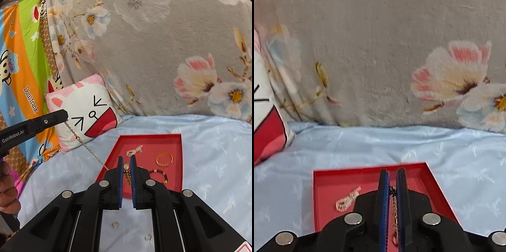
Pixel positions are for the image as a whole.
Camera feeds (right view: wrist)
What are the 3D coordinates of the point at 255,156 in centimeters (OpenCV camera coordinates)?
(-27.6, 6.9, 44.0)

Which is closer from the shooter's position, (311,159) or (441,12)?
(441,12)

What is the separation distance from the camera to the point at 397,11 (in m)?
0.404

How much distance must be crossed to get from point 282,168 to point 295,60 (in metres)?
0.256

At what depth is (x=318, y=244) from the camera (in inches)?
2.60

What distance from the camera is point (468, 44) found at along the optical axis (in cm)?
43.5

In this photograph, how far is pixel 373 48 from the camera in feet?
1.527

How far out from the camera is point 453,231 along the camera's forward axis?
0.071 metres

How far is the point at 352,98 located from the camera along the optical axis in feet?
1.833

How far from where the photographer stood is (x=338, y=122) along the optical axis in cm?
60.8

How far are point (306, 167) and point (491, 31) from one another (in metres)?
0.503

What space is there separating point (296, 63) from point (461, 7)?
1.291ft

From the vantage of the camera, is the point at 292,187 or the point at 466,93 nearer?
the point at 292,187

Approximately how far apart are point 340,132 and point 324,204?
21.6cm

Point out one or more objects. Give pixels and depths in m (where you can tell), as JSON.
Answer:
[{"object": "red tray", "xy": [327, 203], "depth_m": 0.417}, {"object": "thin gold necklace", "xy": [395, 218]}]

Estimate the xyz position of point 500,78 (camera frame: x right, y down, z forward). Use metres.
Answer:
(0.293, -0.115, 0.483)

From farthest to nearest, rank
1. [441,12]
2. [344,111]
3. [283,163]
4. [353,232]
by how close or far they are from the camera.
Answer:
[344,111] → [283,163] → [441,12] → [353,232]

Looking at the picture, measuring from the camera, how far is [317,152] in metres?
0.500
